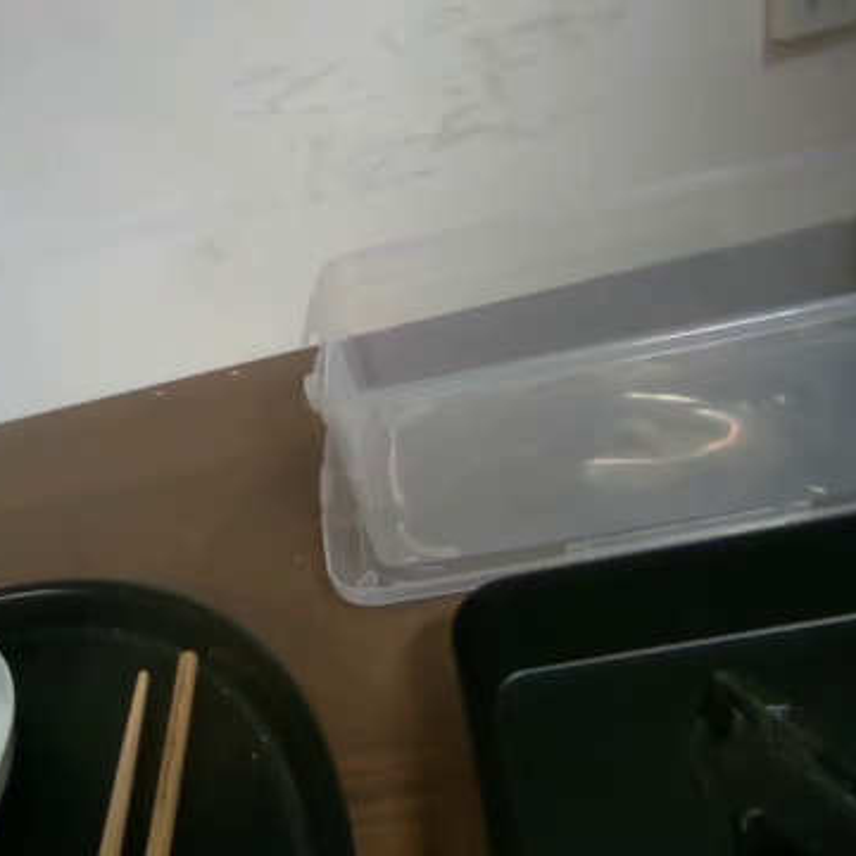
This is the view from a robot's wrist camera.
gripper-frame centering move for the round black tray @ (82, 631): 12.0 cm left, 18.0 cm down
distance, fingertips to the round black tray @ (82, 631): 31.7 cm
